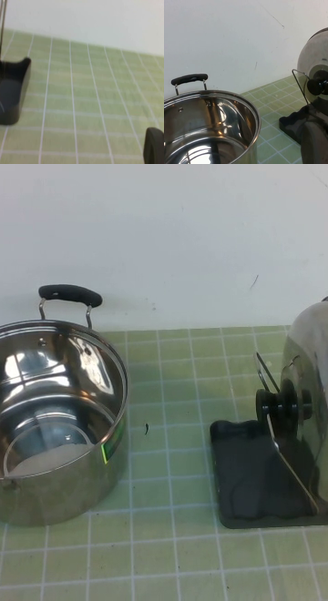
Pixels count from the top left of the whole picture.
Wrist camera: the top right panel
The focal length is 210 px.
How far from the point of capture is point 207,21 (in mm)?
534

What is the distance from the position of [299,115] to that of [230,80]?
0.768 ft

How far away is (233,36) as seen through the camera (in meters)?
0.59

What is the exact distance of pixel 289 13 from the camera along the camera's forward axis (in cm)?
67.4

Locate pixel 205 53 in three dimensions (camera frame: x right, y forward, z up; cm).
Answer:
(-11.2, 56.8, 8.0)

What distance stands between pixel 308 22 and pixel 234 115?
1.550 ft

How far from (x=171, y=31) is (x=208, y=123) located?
238 millimetres

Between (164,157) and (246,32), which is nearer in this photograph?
(164,157)

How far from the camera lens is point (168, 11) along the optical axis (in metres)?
0.47

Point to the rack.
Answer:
(293, 123)

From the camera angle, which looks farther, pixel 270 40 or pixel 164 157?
pixel 270 40

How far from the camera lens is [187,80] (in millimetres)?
460

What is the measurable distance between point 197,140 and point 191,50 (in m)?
0.23

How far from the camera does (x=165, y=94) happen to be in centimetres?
55.4

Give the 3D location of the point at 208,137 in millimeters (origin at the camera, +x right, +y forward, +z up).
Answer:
(-87, 479, -131)

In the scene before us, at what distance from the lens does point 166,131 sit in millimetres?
430

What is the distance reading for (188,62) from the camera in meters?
0.55
